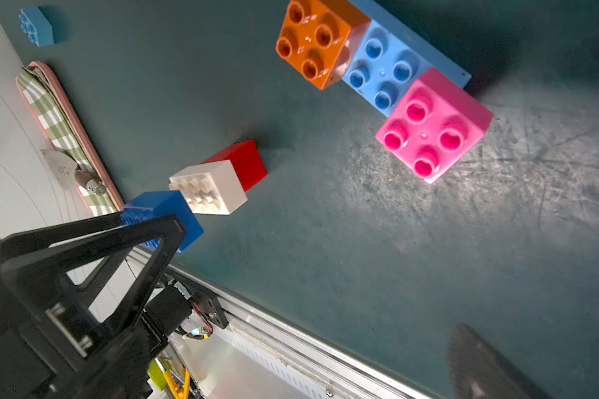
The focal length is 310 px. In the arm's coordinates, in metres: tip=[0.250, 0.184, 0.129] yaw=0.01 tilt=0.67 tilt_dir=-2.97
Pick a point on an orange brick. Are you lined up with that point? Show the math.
Orange brick: at (324, 24)
Where the gripper would land if it went straight down: (423, 172)
Gap right in the image ≈ -0.043 m
Gap up in the image ≈ 0.074 m
Image right, in the arm's axes = (cos(yaw), sin(yaw)) = (cos(0.01), sin(0.01)) = (1.000, 0.010)
Image up, in the arm's axes = (-sin(yaw), cos(yaw)) = (-0.010, 1.000)
Move = gap right × image right + gap up × image up = -0.043 × (1.000, 0.010) + 0.074 × (-0.010, 1.000) = (-0.044, 0.074) m
Target = tip + move = (0.250, 0.184) + (-0.044, 0.074) = (0.206, 0.258) m
Length of the move = √((-0.044)² + 0.074²) = 0.086 m
Lined up (within 0.02 m)? 0.086 ≥ 0.02, so no
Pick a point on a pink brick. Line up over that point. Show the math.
Pink brick: at (437, 124)
Where the gripper would land if it went straight down: (423, 172)
Gap right in the image ≈ 0.007 m
Gap up in the image ≈ 0.044 m
Image right, in the arm's axes = (cos(yaw), sin(yaw)) = (cos(0.01), sin(0.01)) = (1.000, 0.010)
Image up, in the arm's axes = (-sin(yaw), cos(yaw)) = (-0.010, 1.000)
Move = gap right × image right + gap up × image up = 0.007 × (1.000, 0.010) + 0.044 × (-0.010, 1.000) = (0.007, 0.044) m
Target = tip + move = (0.250, 0.184) + (0.007, 0.044) = (0.257, 0.228) m
Length of the move = √(0.007² + 0.044²) = 0.045 m
Lined up to begin with (within 0.02 m)? 0.045 ≥ 0.02, so no
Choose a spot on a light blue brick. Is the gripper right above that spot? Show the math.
Light blue brick: at (394, 57)
Where the gripper would land if it went straight down: (423, 172)
Gap right in the image ≈ -0.020 m
Gap up in the image ≈ 0.061 m
Image right, in the arm's axes = (cos(yaw), sin(yaw)) = (cos(0.01), sin(0.01)) = (1.000, 0.010)
Image up, in the arm's axes = (-sin(yaw), cos(yaw)) = (-0.010, 1.000)
Move = gap right × image right + gap up × image up = -0.020 × (1.000, 0.010) + 0.061 × (-0.010, 1.000) = (-0.021, 0.061) m
Target = tip + move = (0.250, 0.184) + (-0.021, 0.061) = (0.229, 0.245) m
Length of the move = √((-0.021)² + 0.061²) = 0.065 m
Lined up (within 0.02 m)? 0.065 ≥ 0.02, so no
